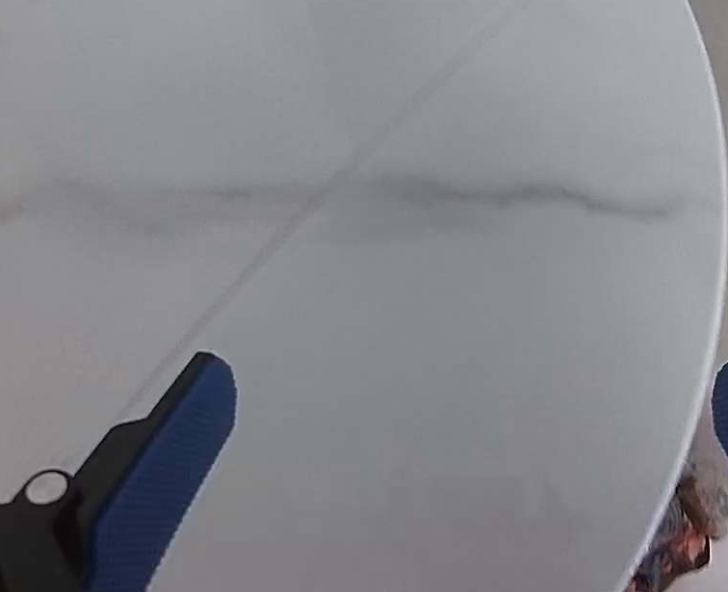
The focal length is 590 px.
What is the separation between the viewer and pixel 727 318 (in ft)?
3.120

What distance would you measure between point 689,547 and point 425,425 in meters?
0.510

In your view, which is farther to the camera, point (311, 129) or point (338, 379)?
point (311, 129)

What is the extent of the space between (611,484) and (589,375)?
0.053 metres

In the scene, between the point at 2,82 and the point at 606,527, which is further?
the point at 2,82

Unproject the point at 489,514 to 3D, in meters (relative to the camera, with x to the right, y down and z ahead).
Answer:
(0.053, 0.100, 0.252)

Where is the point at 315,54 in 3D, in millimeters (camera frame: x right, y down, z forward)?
(-35, -153, 358)

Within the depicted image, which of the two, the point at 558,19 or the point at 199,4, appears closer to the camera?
the point at 558,19

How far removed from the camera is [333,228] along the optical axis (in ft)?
1.024

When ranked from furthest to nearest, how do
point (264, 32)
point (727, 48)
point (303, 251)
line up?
point (727, 48), point (264, 32), point (303, 251)

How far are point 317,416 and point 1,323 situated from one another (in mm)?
219

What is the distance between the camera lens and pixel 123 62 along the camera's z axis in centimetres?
38.8

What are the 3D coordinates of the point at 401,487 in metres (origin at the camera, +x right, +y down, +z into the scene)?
(0.014, 0.088, 0.263)

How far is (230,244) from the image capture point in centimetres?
32.0

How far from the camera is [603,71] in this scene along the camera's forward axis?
1.045ft

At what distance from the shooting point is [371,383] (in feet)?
0.923

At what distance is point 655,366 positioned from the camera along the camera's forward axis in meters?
0.259

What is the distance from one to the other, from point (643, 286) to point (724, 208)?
0.231 feet

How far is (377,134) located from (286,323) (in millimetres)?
119

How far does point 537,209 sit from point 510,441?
0.121 m

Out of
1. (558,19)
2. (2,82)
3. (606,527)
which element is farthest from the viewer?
(2,82)

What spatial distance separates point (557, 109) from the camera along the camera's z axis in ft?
1.033

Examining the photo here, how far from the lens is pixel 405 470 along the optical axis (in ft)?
0.869
